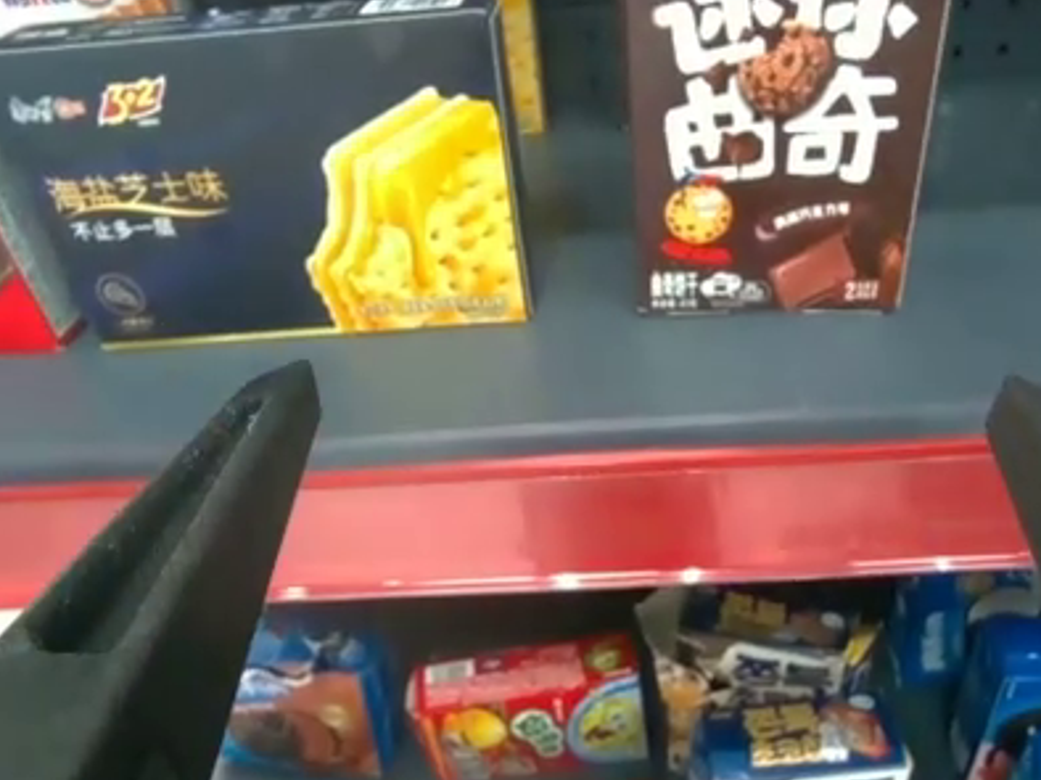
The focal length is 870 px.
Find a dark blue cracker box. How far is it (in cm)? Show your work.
Location: (257, 157)
Endpoints: (28, 196), (510, 153)
Apparent size = √((510 - 28)² + (196 - 153)²) = 484 px
Physical size ≈ 16.2 cm
Distance = focal length × physical size / apparent size = 870 × 16.2 / 484 = 29.1 cm
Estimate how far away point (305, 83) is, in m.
0.26
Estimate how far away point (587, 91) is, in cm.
48.4
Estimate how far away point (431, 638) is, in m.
0.63
